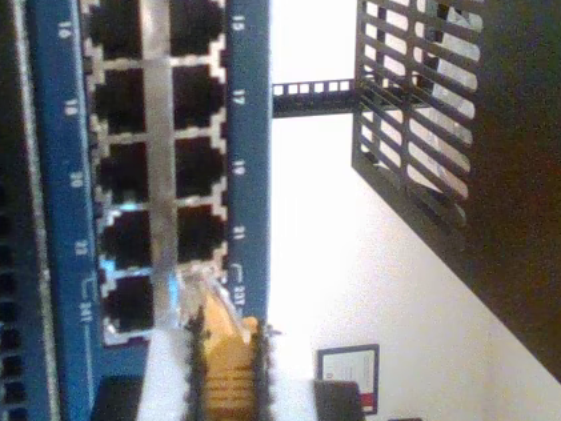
If I drew a straight line from the spot at column 509, row 84 to the spot at column 507, row 417, how long would it be in cm? No need to be exact. Number only.
Answer:
379
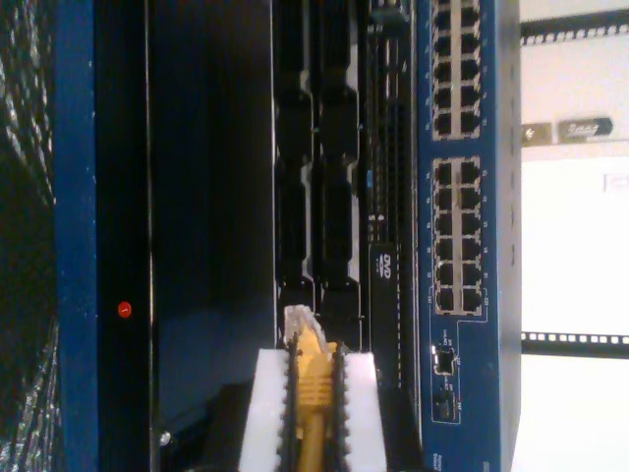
If I drew a straight line from the blue switch near column 462, row 197 to the spot at column 29, row 184, how long would it be in cm? No need to be exact. Number only.
Answer:
23
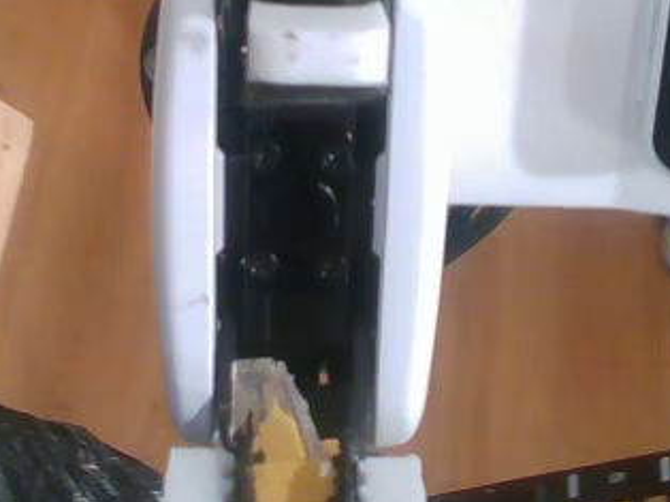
If I drew a straight line from the spot at column 651, row 417 to the spot at column 489, row 259, how long would it be in cm? No need to be exact. Number only.
Answer:
61
